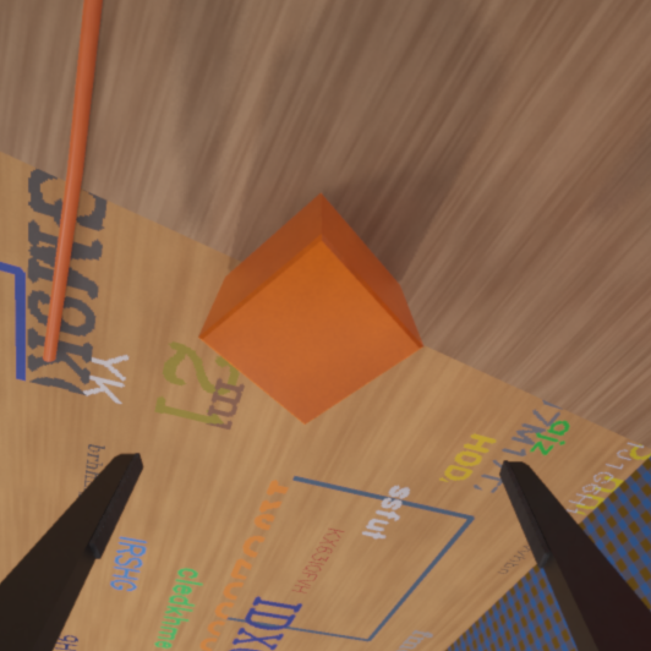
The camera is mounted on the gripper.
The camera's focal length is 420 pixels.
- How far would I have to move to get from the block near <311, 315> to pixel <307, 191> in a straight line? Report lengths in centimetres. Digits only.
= 3.7
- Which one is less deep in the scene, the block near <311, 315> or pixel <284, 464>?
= block near <311, 315>
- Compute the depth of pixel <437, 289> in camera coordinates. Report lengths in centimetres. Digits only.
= 12.3
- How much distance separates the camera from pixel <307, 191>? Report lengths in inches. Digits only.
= 4.2
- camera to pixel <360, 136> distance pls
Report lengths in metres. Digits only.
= 0.101
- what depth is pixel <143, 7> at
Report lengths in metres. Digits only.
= 0.087
